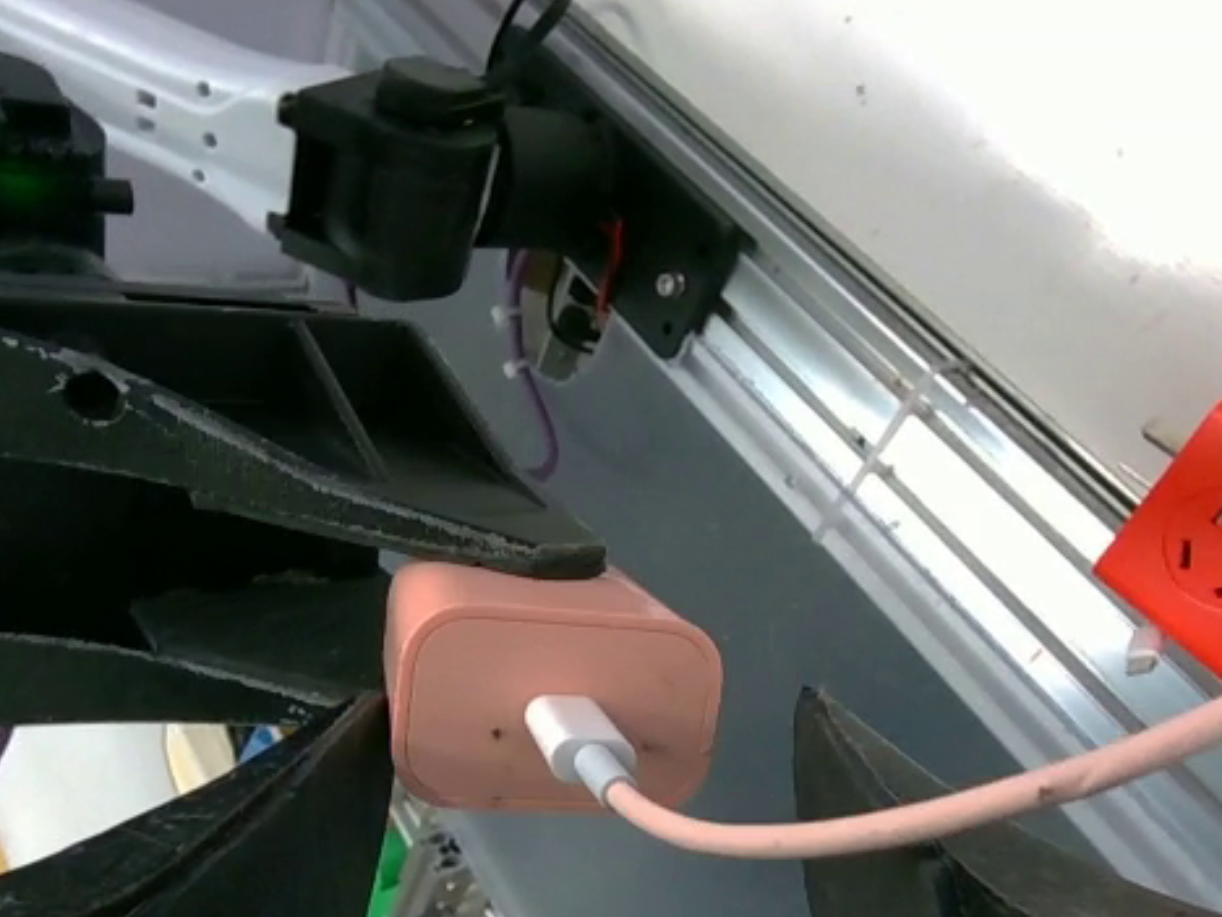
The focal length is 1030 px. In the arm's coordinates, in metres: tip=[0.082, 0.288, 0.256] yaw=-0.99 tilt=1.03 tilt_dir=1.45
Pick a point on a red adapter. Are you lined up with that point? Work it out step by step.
Red adapter: at (1218, 560)
Going straight down, the gripper lands at: (589, 709)
Gap right in the picture ≈ 0.009 m
Gap up in the picture ≈ -0.007 m, ignoring height (the point only appears above the landing spot because of the viewpoint)
Picture right, in the arm's axes = (cos(yaw), sin(yaw)) = (cos(-0.99), sin(-0.99)) = (0.549, -0.836)
Picture up, in the arm's axes = (-sin(yaw), cos(yaw)) = (0.836, 0.549)
Move = gap right · picture right + gap up · picture up = 0.009 · (0.549, -0.836) + (-0.007) · (0.836, 0.549) = (-0.001, -0.011) m
Goal = tip + move = (0.082, 0.288) + (-0.001, -0.011) = (0.081, 0.277) m
Length of the move = √((-0.001)² + (-0.011)²) = 0.011 m
Lined up (within 0.02 m)? 0.011 < 0.02, so yes
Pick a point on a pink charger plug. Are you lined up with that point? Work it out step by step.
Pink charger plug: at (481, 641)
Going straight down, the gripper lands at: (589, 709)
Gap right in the picture ≈ 0.006 m, ignoring height (the point only appears left of the landing spot because of the viewpoint)
Gap up in the picture ≈ 0.016 m
Picture right, in the arm's axes = (cos(yaw), sin(yaw)) = (cos(-0.99), sin(-0.99)) = (0.549, -0.836)
Picture up, in the arm's axes = (-sin(yaw), cos(yaw)) = (0.836, 0.549)
Move = gap right · picture right + gap up · picture up = 0.006 · (0.549, -0.836) + 0.016 · (0.836, 0.549) = (0.017, 0.004) m
Goal = tip + move = (0.082, 0.288) + (0.017, 0.004) = (0.099, 0.292) m
Length of the move = √(0.017² + 0.004²) = 0.017 m
Lined up (within 0.02 m)? 0.017 < 0.02, so yes
